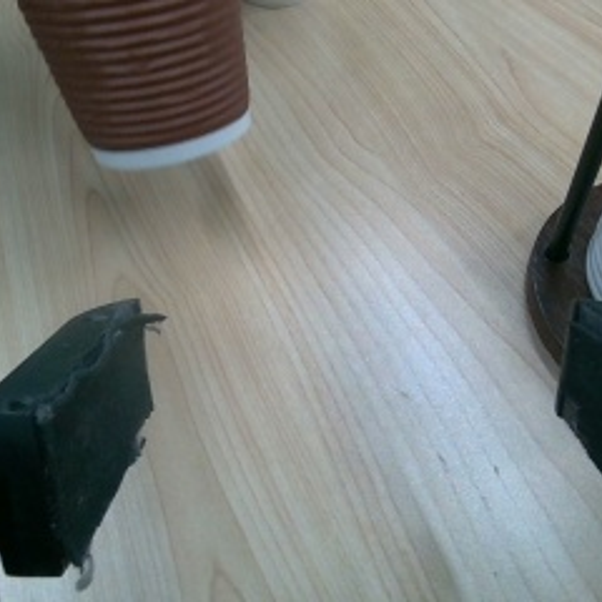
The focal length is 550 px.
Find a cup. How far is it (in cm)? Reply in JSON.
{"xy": [146, 56], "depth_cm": 16.6}
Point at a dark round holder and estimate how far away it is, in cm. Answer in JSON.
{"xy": [555, 282], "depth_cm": 19.8}
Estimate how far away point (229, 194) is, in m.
0.255
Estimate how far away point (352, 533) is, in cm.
17.1
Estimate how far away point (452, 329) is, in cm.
20.5
